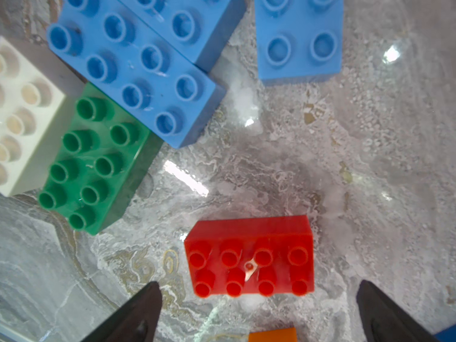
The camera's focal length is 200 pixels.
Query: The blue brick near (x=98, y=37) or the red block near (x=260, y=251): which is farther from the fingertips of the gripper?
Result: The blue brick.
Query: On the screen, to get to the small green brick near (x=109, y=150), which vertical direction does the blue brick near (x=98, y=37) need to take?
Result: Down.
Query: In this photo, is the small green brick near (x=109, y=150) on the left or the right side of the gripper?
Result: Left.
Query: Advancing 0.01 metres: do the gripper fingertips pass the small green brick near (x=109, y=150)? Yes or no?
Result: No.
